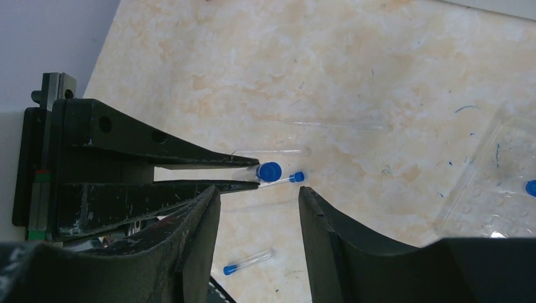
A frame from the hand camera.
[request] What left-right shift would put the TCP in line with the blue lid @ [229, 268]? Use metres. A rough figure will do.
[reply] Left by 0.05 m.
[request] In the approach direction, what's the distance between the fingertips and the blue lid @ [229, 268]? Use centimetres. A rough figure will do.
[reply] 5 cm.
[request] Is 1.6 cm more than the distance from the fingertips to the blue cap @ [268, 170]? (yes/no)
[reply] No.
